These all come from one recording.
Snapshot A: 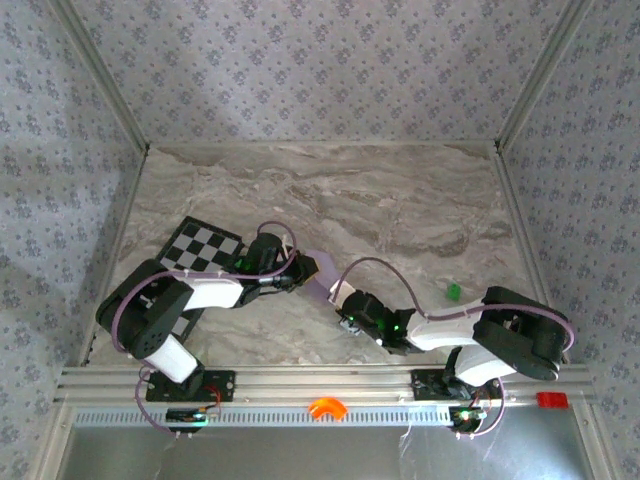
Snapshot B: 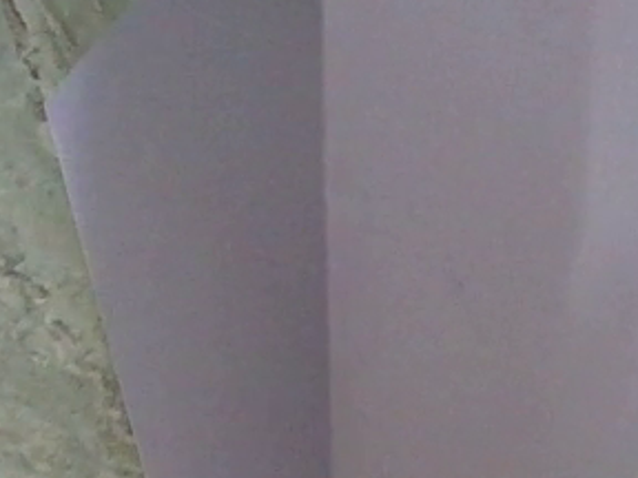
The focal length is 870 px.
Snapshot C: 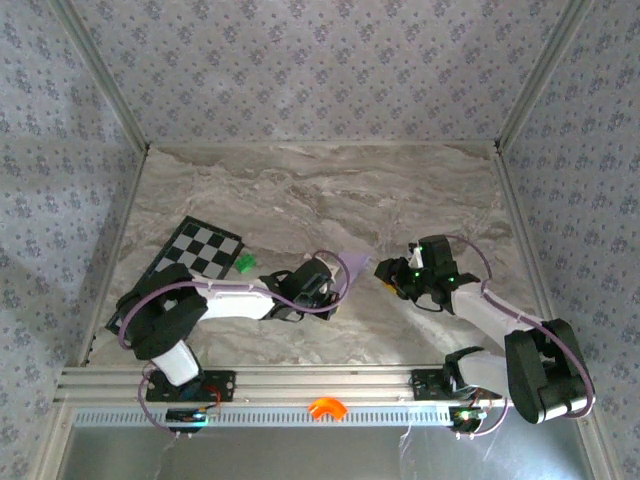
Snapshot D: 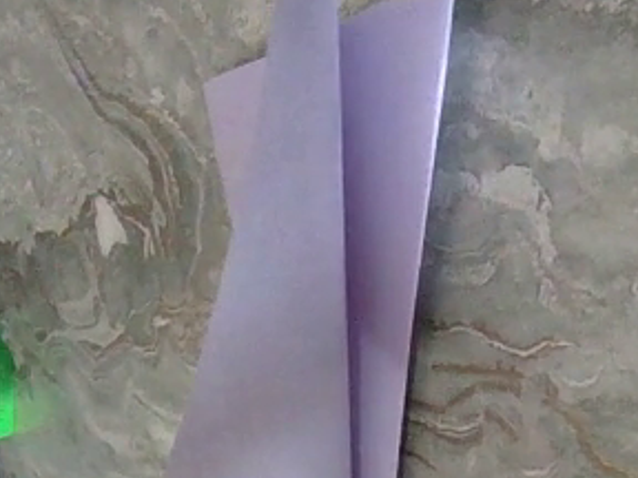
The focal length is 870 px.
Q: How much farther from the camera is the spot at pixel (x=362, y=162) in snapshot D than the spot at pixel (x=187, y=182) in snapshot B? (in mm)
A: 32 mm
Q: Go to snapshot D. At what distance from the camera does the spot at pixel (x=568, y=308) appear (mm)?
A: 132 mm
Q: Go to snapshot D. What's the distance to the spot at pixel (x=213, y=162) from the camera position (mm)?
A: 215 mm
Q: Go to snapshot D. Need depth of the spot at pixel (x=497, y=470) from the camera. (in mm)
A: 150 mm
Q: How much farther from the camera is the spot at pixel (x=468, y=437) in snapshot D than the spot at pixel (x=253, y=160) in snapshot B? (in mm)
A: 24 mm
